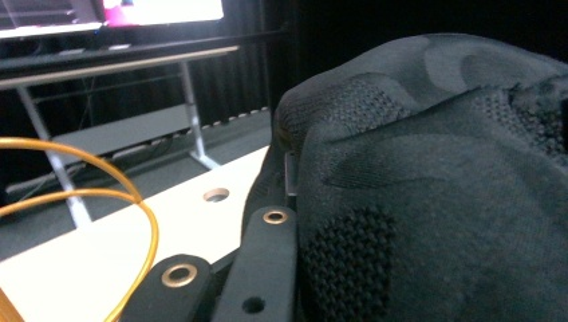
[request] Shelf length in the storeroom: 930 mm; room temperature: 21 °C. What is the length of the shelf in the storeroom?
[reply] The shelf in the storeroom is 930 mm long.
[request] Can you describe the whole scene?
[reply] A dark fabric item with mesh patches fills the right side of the view, close to the camera, with dark gripper parts at the bottom. Behind it is a pale tabletop with a round hole, and a yellow cable loops in at the left. Further back are a table with metal legs, a lit screen and dark curtains.
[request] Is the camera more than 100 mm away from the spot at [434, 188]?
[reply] nope
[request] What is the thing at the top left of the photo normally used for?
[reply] It looks like a display screen, which is normally used for showing pictures, video or information.
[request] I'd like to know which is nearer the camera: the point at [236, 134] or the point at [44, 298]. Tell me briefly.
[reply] the point at [44, 298]
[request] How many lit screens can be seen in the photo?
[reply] There is one lit screen, partly in view at the top left.
